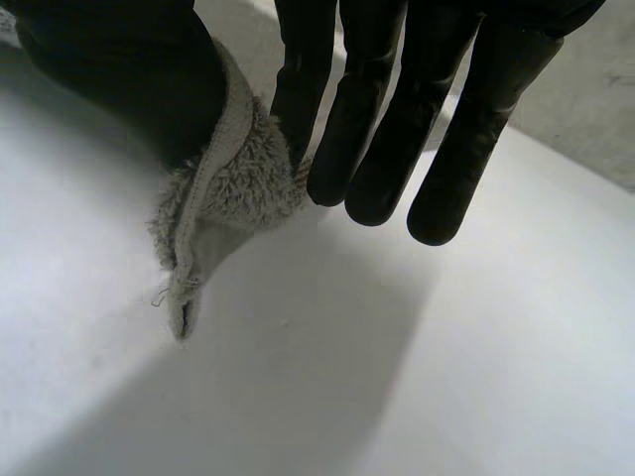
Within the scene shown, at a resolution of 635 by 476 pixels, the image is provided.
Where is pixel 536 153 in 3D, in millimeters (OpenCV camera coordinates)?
(305, -112, 532)

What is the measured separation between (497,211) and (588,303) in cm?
12.0

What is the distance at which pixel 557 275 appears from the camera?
0.372 metres

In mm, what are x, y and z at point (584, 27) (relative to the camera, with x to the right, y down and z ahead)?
(339, -260, 485)

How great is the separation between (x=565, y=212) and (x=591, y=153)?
0.152 m

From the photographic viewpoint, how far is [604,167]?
1.748 feet

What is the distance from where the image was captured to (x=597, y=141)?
1.725 feet

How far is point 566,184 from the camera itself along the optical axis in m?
0.495

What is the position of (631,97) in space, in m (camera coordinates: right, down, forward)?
(0.402, -0.174, 0.490)

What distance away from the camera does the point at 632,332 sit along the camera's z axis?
0.347 meters

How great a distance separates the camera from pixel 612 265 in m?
0.408

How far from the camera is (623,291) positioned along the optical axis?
0.383 meters

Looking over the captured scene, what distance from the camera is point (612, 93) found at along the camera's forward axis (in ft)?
1.633

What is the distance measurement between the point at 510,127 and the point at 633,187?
18.0 cm

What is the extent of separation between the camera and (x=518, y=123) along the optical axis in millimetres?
561
